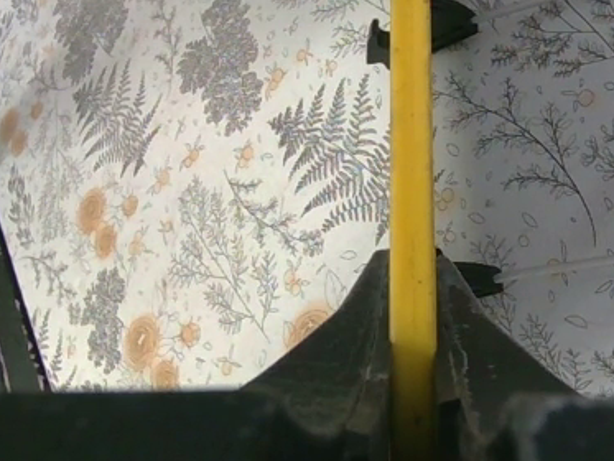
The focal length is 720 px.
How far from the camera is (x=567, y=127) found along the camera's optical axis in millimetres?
350

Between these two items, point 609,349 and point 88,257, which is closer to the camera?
point 609,349

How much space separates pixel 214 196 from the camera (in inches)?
20.97

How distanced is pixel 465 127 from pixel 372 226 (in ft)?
0.27

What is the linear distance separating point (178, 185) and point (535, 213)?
30.2 cm

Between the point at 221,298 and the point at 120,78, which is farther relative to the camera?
the point at 120,78

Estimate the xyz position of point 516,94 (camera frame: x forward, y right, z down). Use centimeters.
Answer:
(37.4, 11.4, -7.4)

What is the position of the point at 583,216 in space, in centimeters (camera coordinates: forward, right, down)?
(33.5, 13.6, -0.7)

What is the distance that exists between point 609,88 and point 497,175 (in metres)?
0.07

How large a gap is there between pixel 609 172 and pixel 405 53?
0.26 metres

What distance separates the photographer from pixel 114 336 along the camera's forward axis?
22.89 inches

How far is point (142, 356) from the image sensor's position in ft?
1.81

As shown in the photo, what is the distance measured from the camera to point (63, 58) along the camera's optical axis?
740mm

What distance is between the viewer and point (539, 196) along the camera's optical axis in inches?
13.93

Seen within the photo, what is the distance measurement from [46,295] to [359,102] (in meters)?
0.35

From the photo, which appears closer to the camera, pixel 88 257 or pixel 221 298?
pixel 221 298

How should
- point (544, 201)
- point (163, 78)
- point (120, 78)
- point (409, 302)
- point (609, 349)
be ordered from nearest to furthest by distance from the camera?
point (409, 302), point (609, 349), point (544, 201), point (163, 78), point (120, 78)

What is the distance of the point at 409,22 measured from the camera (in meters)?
0.11

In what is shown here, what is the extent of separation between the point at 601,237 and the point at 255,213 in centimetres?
24.5

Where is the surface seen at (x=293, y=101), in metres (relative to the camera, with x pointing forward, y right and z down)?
(0.496, -0.008, -0.089)

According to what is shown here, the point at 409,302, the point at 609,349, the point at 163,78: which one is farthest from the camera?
the point at 163,78

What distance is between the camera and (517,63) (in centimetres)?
37.7

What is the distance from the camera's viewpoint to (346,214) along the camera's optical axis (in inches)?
17.40
